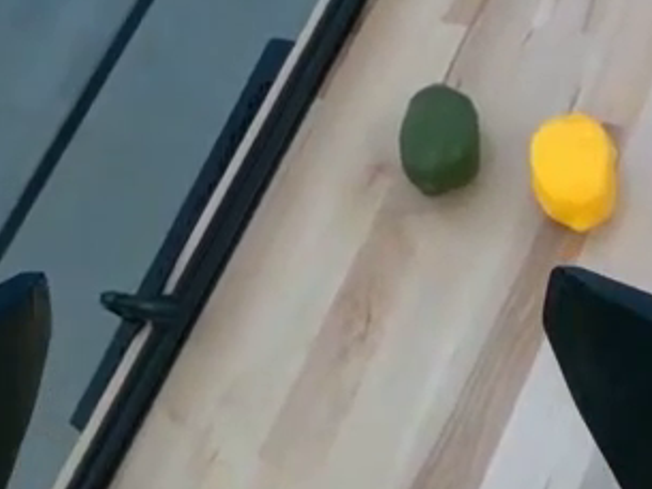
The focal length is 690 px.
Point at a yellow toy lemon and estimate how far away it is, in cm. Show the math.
Position in the image: (571, 142)
Endpoints: (573, 114), (573, 229)
Apparent size = 229 - 114 = 115 px
Actual size: about 6.8 cm
Depth = focal length * actual size / apparent size = 690 * 6.8 / 115 = 40.8 cm
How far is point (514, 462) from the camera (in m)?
0.379
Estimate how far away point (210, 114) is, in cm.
185.2
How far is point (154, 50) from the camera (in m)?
2.094
